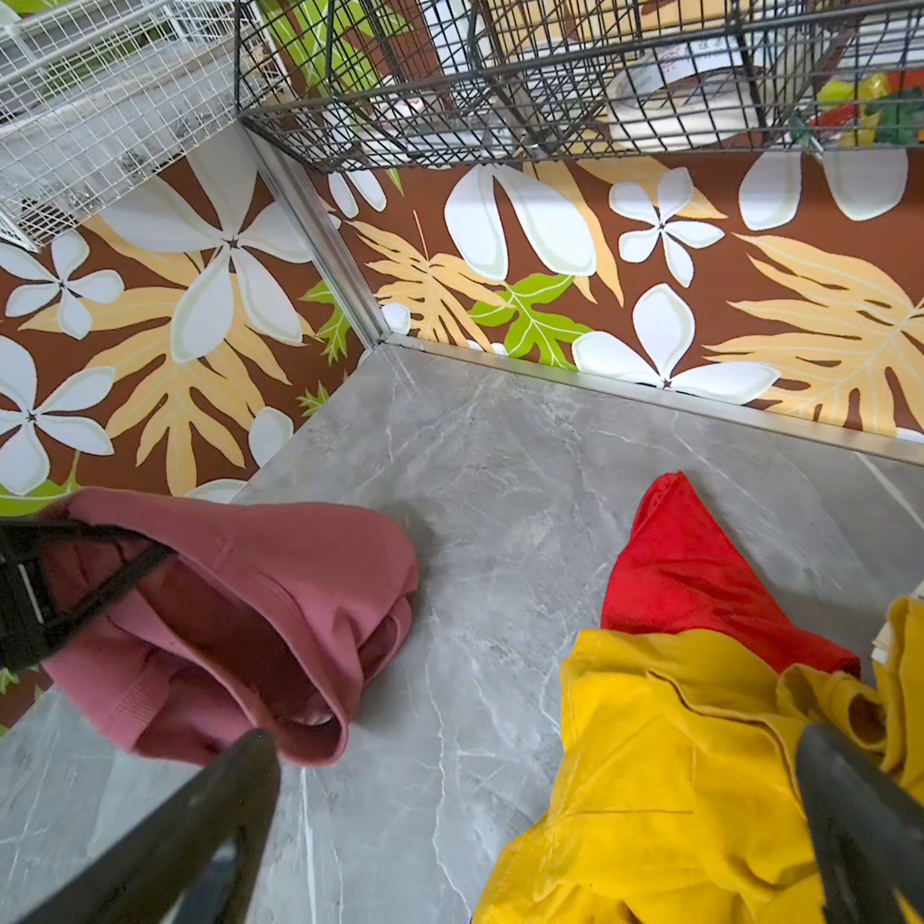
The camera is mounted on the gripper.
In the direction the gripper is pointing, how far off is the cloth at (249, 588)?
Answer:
About 8 in along the axis.
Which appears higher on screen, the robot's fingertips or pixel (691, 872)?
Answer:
In the picture, the robot's fingertips appear higher than pixel (691, 872).
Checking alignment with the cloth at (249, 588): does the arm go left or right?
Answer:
Pretty sure it's left.
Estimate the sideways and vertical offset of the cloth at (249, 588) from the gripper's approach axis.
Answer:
Move 7 in left and 5 in down.
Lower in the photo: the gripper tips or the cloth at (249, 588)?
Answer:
The gripper tips are lower in the photo.
